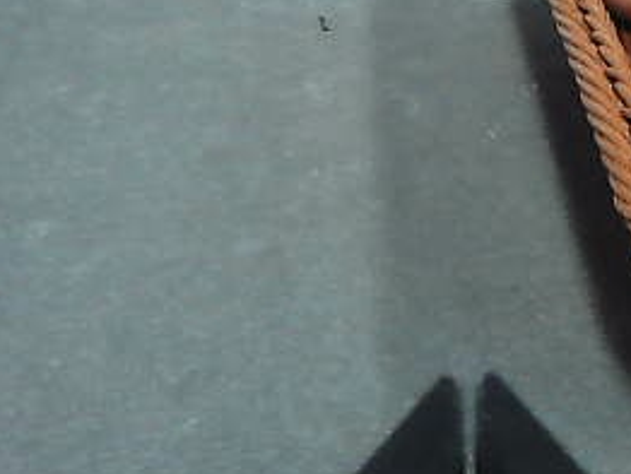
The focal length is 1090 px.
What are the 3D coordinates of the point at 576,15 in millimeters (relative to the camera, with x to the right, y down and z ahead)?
(77, -66, 316)

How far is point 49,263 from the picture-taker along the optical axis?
14.20 inches

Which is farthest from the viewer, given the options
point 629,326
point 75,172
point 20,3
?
point 20,3

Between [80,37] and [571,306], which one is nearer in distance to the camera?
[571,306]

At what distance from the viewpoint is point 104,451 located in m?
0.294

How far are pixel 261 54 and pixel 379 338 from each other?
0.184m

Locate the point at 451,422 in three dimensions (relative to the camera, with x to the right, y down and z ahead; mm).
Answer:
(14, 19, 111)

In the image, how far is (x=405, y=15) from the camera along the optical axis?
47.3cm

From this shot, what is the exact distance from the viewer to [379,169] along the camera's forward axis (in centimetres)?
37.9

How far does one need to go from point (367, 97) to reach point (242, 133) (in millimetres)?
50

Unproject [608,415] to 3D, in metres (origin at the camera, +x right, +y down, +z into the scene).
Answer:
(0.075, 0.046, 0.277)

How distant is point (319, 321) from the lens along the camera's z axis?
12.66 inches

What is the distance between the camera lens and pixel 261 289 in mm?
336

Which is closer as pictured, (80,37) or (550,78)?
(550,78)

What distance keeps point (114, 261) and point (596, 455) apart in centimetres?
16.5

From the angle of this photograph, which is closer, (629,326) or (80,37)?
(629,326)

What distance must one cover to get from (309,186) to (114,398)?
0.104 meters

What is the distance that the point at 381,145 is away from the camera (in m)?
0.392

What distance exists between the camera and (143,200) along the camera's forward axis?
0.382 meters

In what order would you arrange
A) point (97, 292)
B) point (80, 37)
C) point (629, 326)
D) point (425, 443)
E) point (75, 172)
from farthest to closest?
point (80, 37) > point (75, 172) > point (97, 292) > point (629, 326) > point (425, 443)

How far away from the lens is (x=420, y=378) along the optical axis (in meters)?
0.297

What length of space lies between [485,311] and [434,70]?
0.145 metres

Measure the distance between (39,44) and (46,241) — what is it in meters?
0.149
